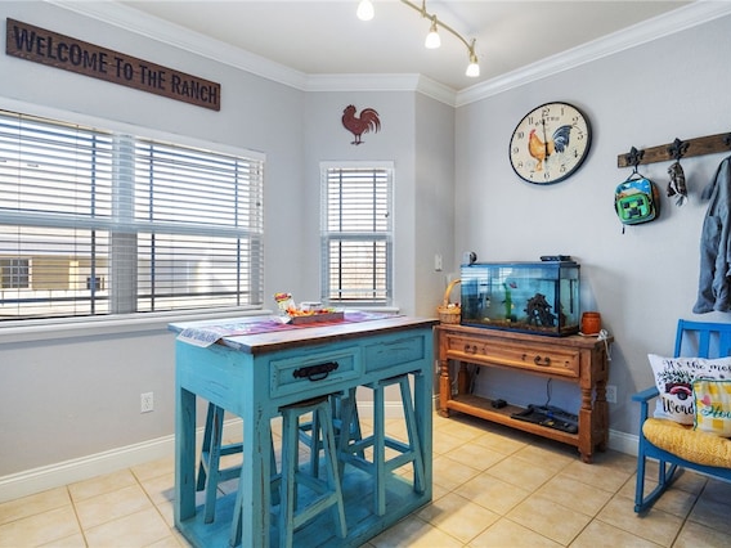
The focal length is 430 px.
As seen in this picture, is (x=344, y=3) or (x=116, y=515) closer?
(x=116, y=515)

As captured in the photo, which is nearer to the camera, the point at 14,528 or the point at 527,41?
the point at 14,528

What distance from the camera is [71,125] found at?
7.63ft

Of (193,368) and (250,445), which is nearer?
(250,445)

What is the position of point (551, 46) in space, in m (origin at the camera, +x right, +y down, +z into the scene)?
(1.26, -1.53, 2.89)

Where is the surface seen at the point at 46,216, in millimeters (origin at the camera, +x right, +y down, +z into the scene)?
(-1678, -301, 2263)

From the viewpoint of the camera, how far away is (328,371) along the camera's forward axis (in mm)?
1703

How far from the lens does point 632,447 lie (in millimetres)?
2678

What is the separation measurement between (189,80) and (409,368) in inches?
88.5

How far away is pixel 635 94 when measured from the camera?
2702mm

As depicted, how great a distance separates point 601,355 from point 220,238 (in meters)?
2.58

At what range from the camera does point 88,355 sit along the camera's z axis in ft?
7.81

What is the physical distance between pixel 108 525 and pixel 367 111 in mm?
3020

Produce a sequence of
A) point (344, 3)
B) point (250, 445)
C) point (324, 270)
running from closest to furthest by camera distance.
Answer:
1. point (250, 445)
2. point (344, 3)
3. point (324, 270)

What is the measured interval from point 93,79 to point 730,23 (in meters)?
3.52

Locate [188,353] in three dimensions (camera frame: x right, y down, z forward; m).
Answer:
(-0.76, 0.34, 1.84)

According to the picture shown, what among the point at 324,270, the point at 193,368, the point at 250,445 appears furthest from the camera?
the point at 324,270

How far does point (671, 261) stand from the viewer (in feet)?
8.36

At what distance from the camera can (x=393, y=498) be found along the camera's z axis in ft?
6.82

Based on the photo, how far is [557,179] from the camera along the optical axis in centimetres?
305

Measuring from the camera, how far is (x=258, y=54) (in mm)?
2977

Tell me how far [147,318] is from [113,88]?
4.39 ft

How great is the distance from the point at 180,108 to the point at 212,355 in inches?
70.4
